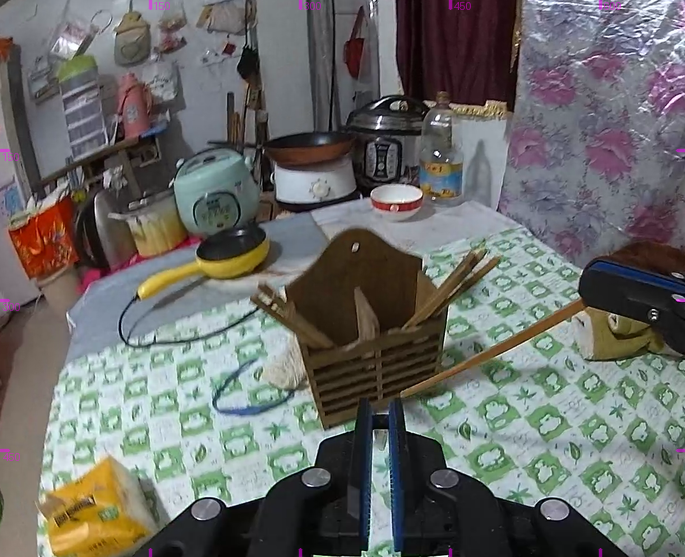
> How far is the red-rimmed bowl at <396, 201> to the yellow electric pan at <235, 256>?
14.7 inches
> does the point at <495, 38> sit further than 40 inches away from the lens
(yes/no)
No
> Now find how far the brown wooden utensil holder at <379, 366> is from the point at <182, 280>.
18.0 inches
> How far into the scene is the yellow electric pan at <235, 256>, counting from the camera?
25.4 inches
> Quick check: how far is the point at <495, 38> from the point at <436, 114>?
9.7 inches
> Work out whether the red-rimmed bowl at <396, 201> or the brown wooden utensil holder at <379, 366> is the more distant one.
The red-rimmed bowl
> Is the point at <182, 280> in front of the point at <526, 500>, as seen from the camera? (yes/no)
No
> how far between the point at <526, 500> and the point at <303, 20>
94.8 inches
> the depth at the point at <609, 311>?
4.8 inches
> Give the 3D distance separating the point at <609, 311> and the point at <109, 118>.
89.4 inches
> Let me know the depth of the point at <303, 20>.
69.7 inches
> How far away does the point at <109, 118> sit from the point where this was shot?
61.6 inches
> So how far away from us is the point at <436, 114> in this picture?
30.4 inches
